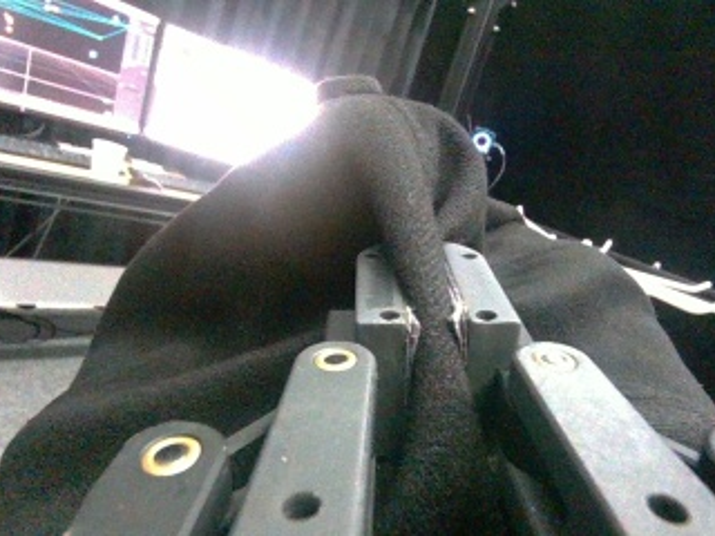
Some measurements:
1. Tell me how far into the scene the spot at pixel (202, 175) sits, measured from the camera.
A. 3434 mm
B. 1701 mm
B.
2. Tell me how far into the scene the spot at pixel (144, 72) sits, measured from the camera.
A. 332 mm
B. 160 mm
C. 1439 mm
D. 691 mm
C.
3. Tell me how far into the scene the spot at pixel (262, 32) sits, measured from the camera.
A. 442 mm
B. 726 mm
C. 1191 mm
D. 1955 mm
D.
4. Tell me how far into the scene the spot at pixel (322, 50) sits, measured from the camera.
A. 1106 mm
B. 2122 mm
B.
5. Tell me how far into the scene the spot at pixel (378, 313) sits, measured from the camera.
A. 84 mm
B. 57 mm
A.
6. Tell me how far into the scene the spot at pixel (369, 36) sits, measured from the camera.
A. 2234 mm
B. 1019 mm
A.
